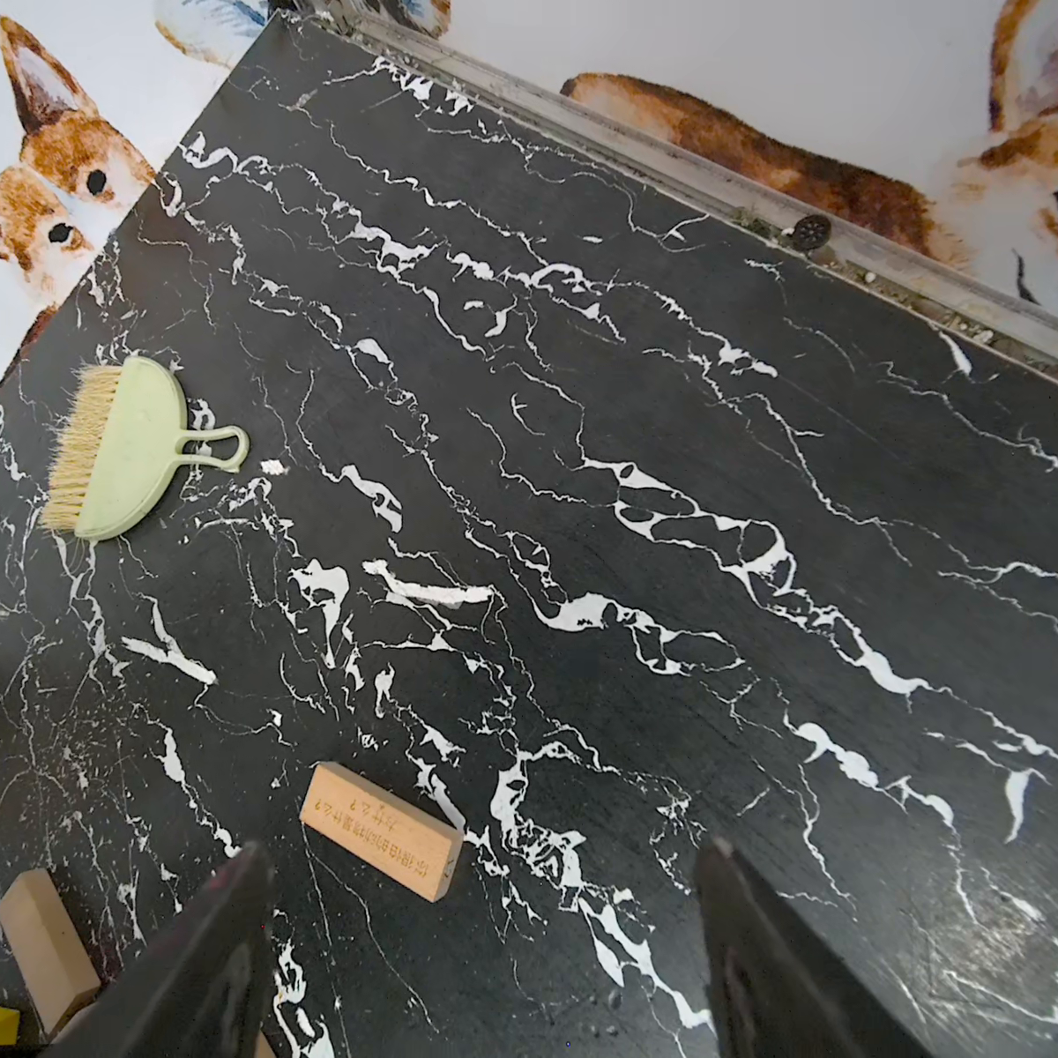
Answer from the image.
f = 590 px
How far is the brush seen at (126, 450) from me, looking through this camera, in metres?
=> The brush seen at (126, 450) appears at a camera distance of 0.388 m.
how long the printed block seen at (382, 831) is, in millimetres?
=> Measured end to end, the printed block seen at (382, 831) is approximately 78 mm.
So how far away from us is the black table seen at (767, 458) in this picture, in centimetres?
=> Looking through the camera, the black table seen at (767, 458) is about 25.1 cm away.
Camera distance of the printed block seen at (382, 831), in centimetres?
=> The printed block seen at (382, 831) has a depth from the camera of 26.1 cm.
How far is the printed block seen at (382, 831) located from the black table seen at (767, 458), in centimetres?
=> The distance of the printed block seen at (382, 831) from the black table seen at (767, 458) is about 22.5 cm.
